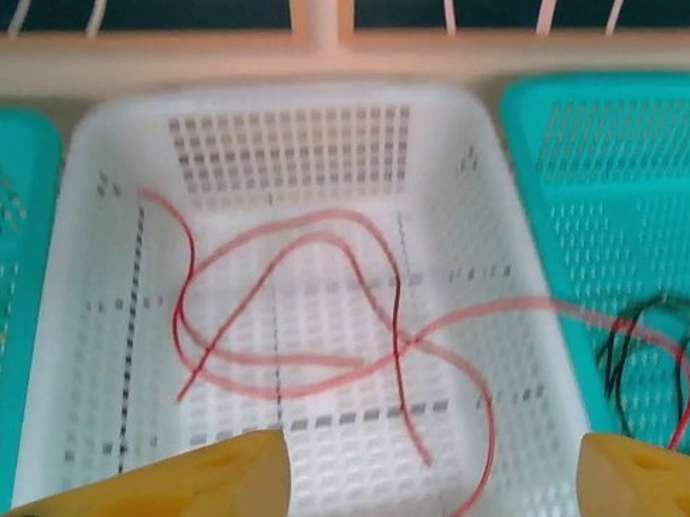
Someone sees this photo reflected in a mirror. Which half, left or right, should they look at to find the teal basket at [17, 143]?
right
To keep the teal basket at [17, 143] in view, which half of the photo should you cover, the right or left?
right
